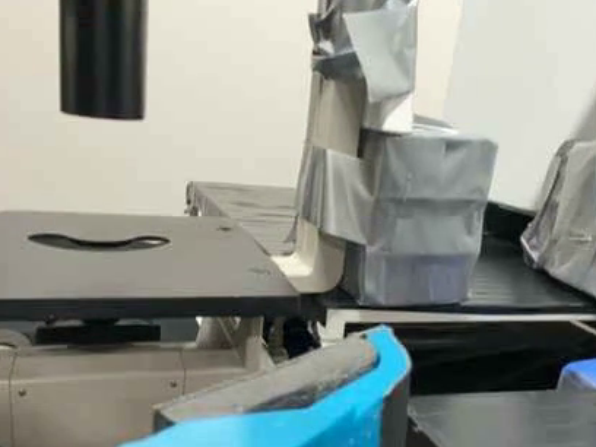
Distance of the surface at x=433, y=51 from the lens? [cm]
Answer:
132.1 cm
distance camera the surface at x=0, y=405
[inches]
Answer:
13.2 in
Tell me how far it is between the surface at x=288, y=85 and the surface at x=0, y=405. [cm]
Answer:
102.1 cm
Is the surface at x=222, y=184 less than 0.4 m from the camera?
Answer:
no
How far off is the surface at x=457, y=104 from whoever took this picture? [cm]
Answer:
74.3 cm
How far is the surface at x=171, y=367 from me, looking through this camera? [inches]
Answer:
14.3 in
